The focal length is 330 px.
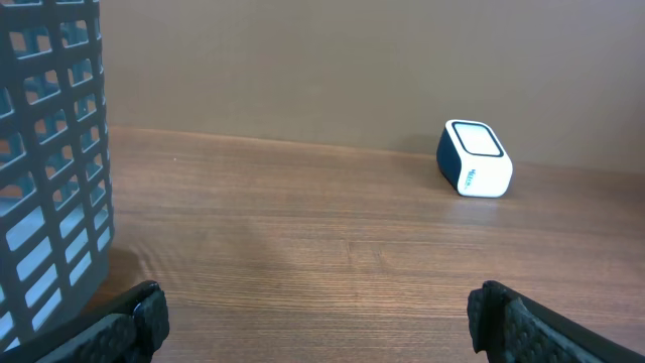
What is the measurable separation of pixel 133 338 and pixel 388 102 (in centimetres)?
57.5

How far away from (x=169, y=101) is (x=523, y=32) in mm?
618

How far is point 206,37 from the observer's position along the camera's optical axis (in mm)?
520

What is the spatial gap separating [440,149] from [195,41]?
44.9 cm

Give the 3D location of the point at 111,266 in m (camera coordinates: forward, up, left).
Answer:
(0.307, -0.079, 0.201)

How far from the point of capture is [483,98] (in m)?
0.608

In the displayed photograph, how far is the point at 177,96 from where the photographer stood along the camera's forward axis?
56.3 cm

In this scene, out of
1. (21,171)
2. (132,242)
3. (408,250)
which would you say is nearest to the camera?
(21,171)

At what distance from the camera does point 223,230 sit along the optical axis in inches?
14.73

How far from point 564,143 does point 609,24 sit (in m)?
0.222

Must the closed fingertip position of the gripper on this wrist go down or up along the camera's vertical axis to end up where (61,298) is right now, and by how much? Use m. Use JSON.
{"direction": "down", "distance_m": 0.045}

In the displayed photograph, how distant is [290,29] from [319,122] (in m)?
0.165

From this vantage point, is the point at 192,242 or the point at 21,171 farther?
the point at 192,242

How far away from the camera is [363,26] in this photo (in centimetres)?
52.9

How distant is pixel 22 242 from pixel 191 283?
0.485 feet

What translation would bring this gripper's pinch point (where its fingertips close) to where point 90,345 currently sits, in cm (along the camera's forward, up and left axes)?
(-2.9, 0.1, 4.7)

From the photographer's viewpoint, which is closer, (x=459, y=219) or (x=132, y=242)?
(x=132, y=242)

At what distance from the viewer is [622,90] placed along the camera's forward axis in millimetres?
616

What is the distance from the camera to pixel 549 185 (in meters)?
0.606

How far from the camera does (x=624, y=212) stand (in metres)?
0.549

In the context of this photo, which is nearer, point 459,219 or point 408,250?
point 408,250

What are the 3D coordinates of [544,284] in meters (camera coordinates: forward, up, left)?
(0.366, -0.115, -0.250)

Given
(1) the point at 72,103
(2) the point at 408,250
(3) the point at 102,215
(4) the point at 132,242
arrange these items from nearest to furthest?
(1) the point at 72,103 < (3) the point at 102,215 < (4) the point at 132,242 < (2) the point at 408,250

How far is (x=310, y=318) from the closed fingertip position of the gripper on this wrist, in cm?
21.2

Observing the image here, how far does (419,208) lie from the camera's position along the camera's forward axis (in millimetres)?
475

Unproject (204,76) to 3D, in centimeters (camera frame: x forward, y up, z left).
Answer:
(55.0, 18.0, 20.2)

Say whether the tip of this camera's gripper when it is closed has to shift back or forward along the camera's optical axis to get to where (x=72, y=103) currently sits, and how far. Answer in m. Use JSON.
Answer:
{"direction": "forward", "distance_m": 0.106}
